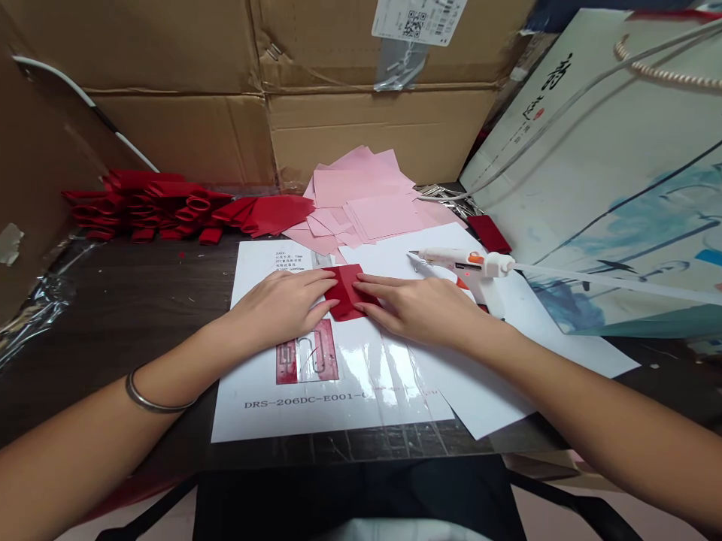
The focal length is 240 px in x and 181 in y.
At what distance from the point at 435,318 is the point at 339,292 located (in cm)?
12.0

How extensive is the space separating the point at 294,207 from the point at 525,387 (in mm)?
372

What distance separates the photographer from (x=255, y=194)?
385mm

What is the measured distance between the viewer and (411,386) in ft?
0.798

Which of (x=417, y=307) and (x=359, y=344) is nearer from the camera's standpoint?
(x=417, y=307)

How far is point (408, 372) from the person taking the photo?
0.251 metres

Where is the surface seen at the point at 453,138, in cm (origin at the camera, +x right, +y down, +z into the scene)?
(15.1, -29.8, 44.4)

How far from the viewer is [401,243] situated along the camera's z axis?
0.373 metres

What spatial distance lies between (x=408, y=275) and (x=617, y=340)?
239mm

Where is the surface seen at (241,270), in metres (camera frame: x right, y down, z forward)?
(-0.161, 0.000, 0.300)

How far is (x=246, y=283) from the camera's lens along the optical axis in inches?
11.36

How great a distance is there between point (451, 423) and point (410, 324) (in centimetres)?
11.9

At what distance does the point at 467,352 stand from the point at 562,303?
172 mm

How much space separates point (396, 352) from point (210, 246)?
0.307 meters

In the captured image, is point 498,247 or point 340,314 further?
point 498,247

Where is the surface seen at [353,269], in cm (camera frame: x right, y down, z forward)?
(-1.3, -0.2, 33.0)

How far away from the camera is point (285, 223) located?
35.1cm

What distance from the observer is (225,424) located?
0.190 meters

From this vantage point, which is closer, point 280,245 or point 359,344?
point 359,344

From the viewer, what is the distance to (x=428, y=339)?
0.233 meters

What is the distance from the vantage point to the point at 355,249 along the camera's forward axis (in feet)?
1.161

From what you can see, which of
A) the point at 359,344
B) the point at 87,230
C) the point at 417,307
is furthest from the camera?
the point at 87,230

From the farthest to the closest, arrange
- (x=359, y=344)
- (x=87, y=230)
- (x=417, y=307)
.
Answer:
1. (x=87, y=230)
2. (x=359, y=344)
3. (x=417, y=307)
